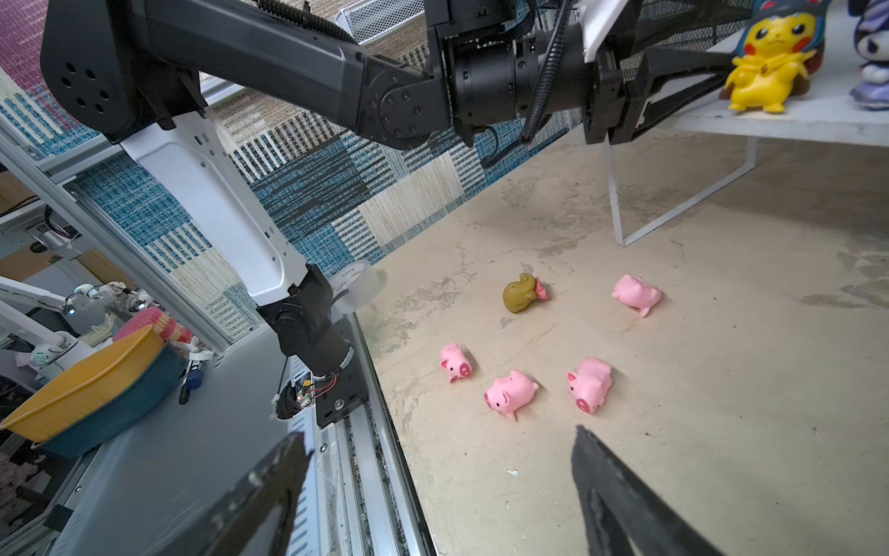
Teleop check — nudging the hand 0.07 m forward, would it still be short of the pink pig @ [514, 388]? Yes
Side offset from my fingertips to the pink pig @ [514, 388]? Roughly is fine. Right 0.07 m
